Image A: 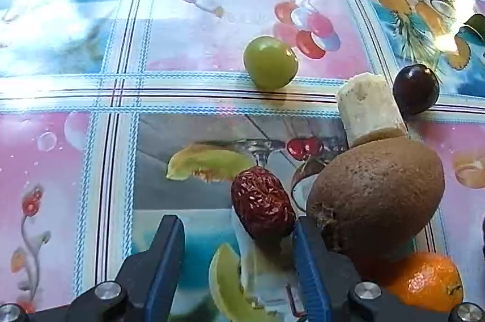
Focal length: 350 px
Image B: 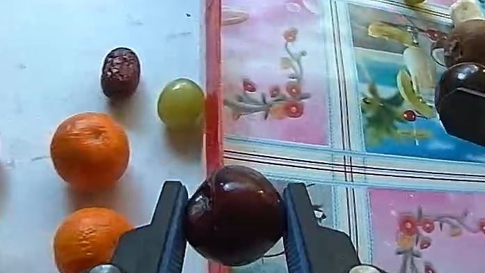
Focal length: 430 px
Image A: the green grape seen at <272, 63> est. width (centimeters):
2.3
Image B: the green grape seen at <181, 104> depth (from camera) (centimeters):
21.3
